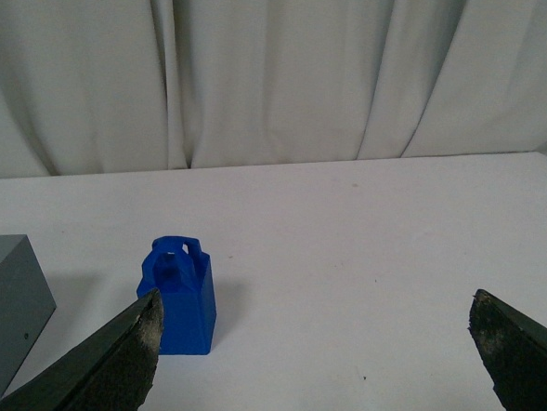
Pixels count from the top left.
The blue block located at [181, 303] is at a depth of 11 inches.
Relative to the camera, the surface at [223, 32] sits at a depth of 19 inches.
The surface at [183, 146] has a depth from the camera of 23 inches.
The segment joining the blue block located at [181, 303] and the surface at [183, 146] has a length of 14 inches.
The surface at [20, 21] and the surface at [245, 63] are 11 inches apart.
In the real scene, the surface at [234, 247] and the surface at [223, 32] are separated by 11 inches, point to point.
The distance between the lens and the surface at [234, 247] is 17 inches.
